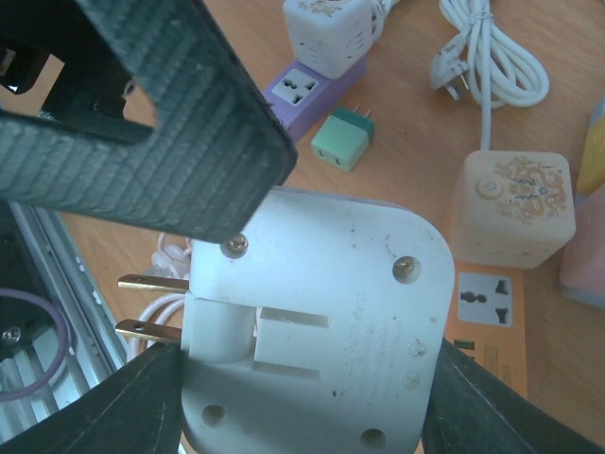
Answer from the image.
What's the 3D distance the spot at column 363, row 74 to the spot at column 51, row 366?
15.4 inches
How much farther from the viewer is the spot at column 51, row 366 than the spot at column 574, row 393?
2.7 inches
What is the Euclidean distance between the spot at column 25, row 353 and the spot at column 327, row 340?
14.3 inches
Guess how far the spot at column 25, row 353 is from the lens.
12.9 inches
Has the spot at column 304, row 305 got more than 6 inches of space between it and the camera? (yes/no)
no
